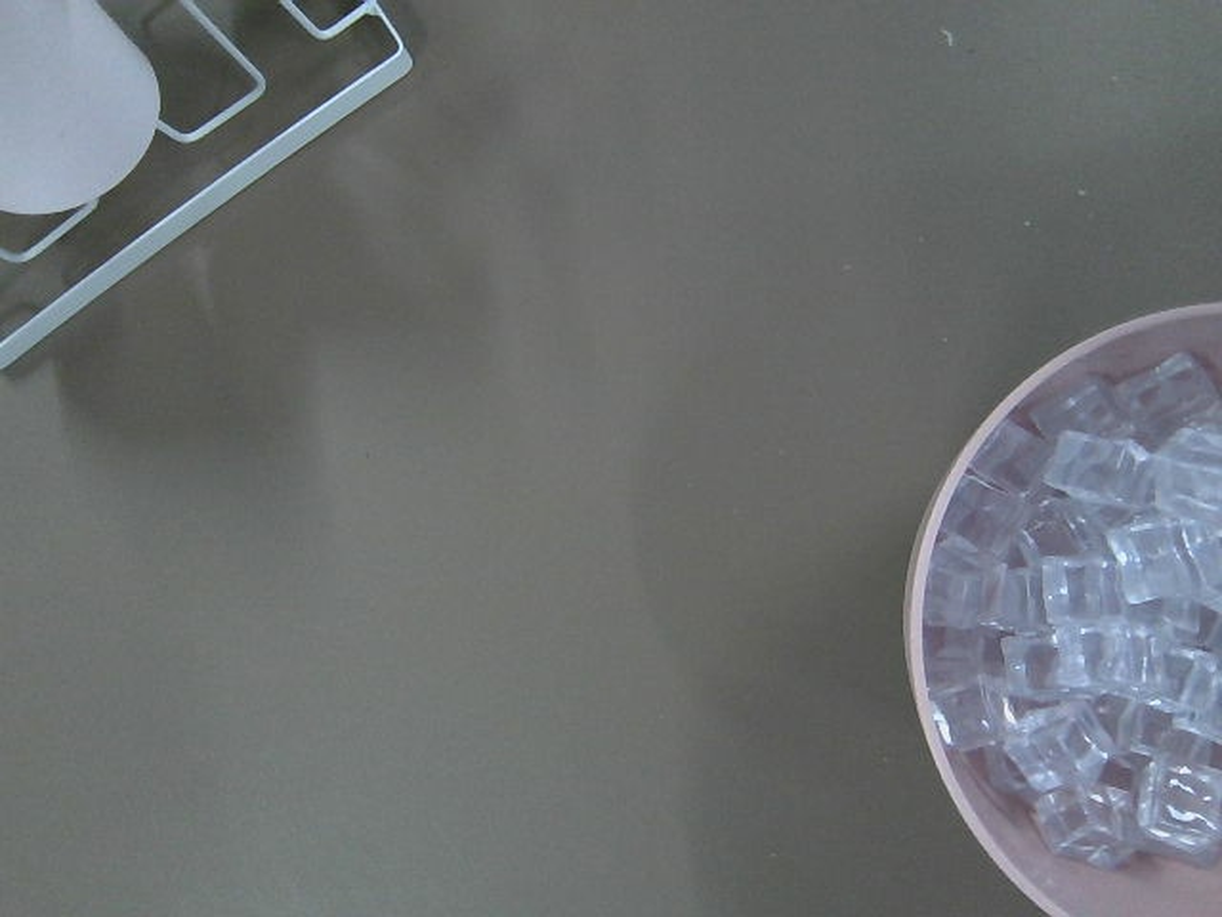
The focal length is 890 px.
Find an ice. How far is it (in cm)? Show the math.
Position in the image: (1083, 822)
Endpoints: (1085, 788), (1085, 860)
Apparent size = 860 - 788 = 72 px
Actual size ≈ 2.3 cm
Distance = focal length * actual size / apparent size = 890 * 2.3 / 72 = 28.4 cm
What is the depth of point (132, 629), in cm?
37.9
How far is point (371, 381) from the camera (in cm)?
37.8
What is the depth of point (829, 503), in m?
0.363
